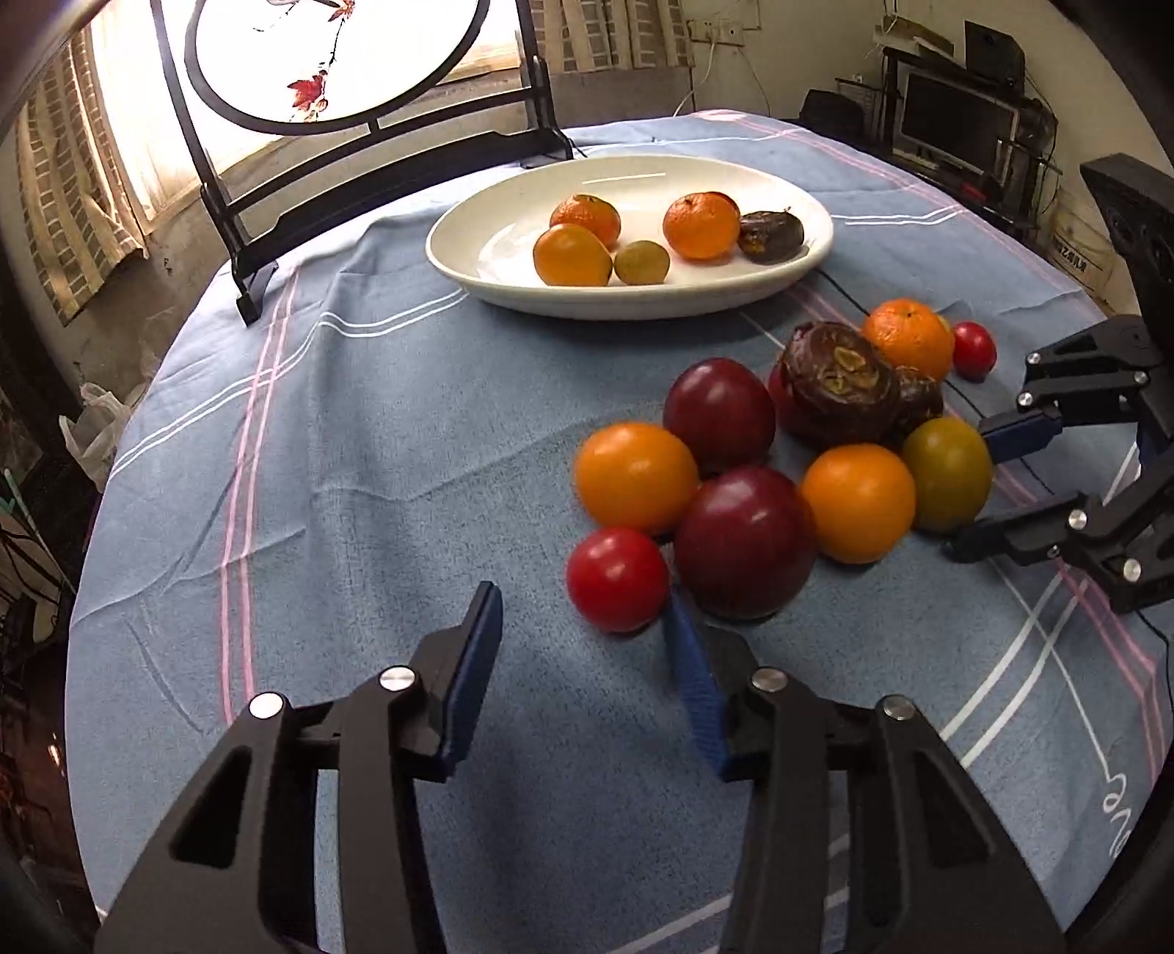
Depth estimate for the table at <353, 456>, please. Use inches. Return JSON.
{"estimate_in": 7}
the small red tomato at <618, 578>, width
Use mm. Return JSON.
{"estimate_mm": 26}
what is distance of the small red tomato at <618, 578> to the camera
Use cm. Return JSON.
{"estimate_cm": 11}
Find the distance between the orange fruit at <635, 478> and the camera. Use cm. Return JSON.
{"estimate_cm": 12}
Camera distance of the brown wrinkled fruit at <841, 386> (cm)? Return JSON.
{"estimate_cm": 11}
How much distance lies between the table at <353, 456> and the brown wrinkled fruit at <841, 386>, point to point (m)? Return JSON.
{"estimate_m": 0.18}
